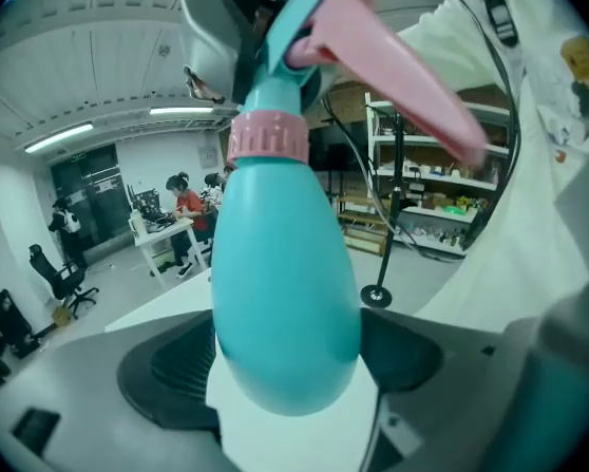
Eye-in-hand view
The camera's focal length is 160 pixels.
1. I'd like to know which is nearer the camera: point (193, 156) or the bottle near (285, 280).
The bottle near (285, 280)
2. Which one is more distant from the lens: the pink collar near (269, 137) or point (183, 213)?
Point (183, 213)
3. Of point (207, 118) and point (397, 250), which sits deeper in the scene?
Point (207, 118)
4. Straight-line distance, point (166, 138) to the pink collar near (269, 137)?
Around 5.34 metres
